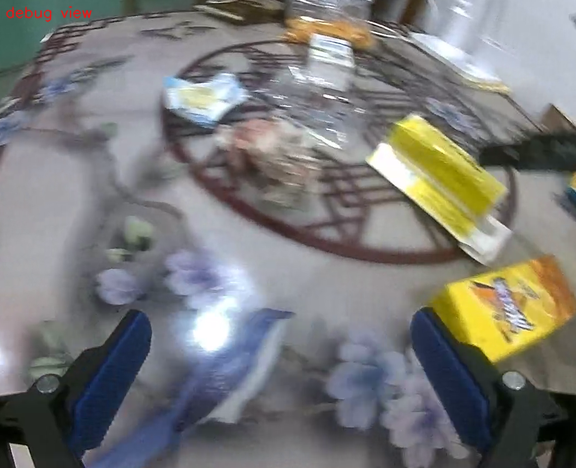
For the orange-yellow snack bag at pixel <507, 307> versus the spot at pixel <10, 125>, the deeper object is the spot at pixel <10, 125>.
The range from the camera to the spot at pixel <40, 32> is 1617 mm.
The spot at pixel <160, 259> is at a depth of 212 mm.
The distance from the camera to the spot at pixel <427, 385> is 183 mm.
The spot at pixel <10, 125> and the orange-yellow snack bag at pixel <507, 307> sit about 500 mm from each other.
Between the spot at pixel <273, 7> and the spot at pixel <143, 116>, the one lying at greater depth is the spot at pixel <273, 7>.
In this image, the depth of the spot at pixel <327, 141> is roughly 318 mm.
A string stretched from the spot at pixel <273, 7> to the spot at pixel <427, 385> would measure 623 mm.
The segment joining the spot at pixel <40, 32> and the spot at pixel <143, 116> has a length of 2502 mm.
